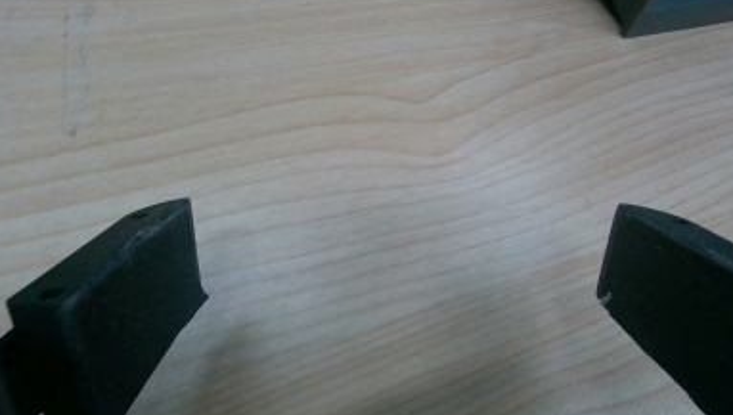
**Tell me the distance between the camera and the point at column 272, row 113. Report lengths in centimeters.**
14.7

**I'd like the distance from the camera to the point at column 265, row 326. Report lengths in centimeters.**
10.9

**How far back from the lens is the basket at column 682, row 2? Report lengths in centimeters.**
17.9

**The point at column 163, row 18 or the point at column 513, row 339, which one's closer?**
point at column 513, row 339

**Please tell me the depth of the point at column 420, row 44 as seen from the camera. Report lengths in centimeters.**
17.2

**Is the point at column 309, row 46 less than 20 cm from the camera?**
Yes.

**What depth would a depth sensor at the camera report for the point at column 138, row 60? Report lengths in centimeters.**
15.6

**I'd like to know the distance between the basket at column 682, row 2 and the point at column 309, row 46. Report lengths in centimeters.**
16.1

